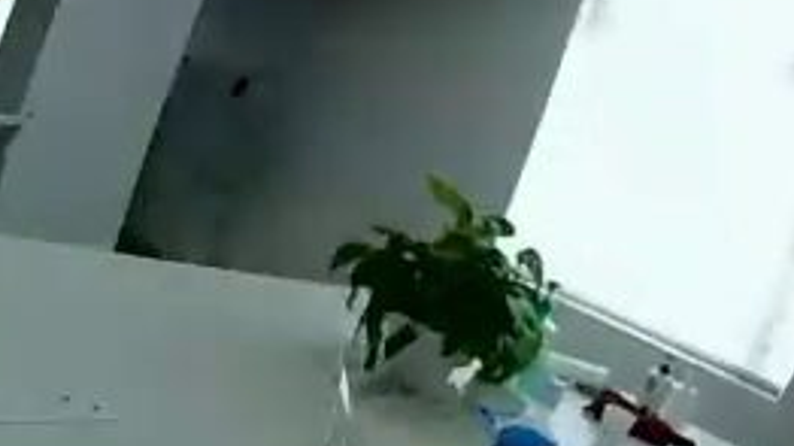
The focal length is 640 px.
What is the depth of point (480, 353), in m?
1.028
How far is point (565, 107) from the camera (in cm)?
259.4
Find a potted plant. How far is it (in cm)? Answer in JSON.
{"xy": [450, 301], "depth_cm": 103.4}
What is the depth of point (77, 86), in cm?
281.8
